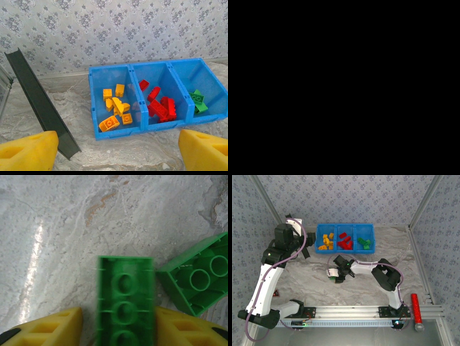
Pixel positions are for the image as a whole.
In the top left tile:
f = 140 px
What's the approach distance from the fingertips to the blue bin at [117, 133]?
That'd be 9.9 inches.
